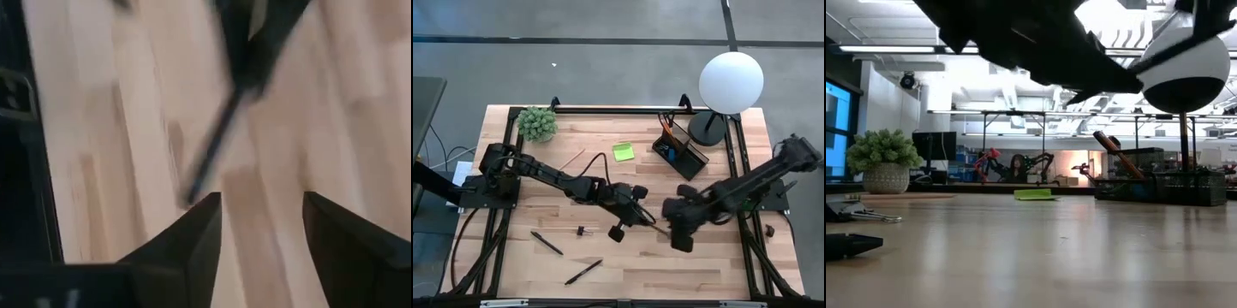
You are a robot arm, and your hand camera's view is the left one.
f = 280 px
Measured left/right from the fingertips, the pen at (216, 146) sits 3.4 centimeters to the left.
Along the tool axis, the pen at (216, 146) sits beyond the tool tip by 16.6 centimeters.
